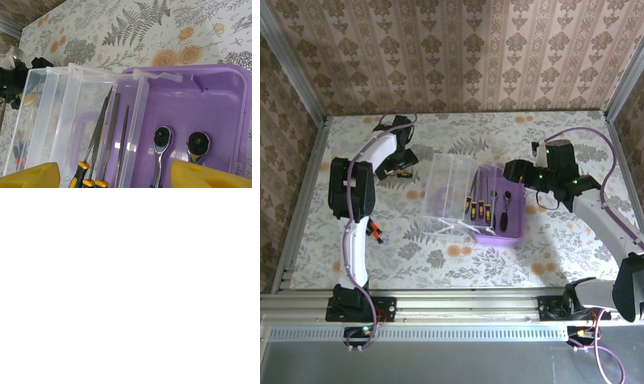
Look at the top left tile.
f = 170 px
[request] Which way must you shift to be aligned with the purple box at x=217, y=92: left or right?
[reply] Right
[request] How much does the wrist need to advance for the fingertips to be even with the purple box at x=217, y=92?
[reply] 13.9 centimeters
